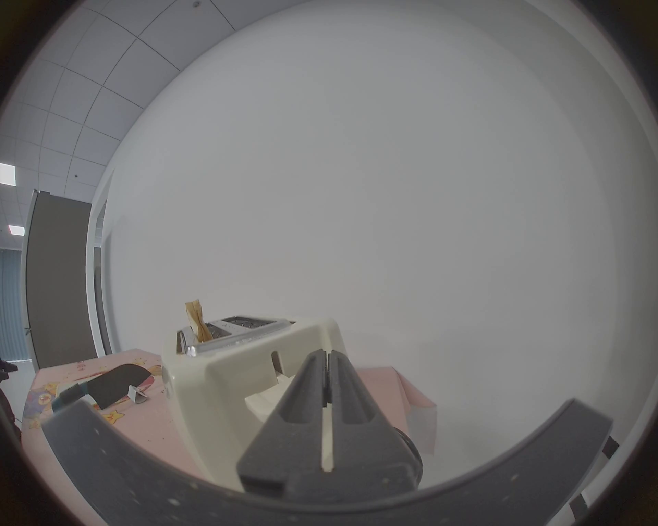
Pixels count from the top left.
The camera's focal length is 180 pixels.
Query: What's the camera depth reading for the spot at (293, 284)?
Result: The range from the camera to the spot at (293, 284) is 14.0 inches.
Query: Looking at this photo, what's the depth of the spot at (327, 212)?
Result: The spot at (327, 212) appears at a camera distance of 13.6 inches.
Query: Determine the distance from the spot at (429, 372) to the spot at (293, 284).
Result: The direct distance between the spot at (429, 372) and the spot at (293, 284) works out to 12.8 inches.
Query: Compare the depth of the spot at (429, 372) and the spot at (216, 242); which is closer to the camera?
Result: Between the spot at (429, 372) and the spot at (216, 242), the one more in the foreground is the spot at (429, 372).
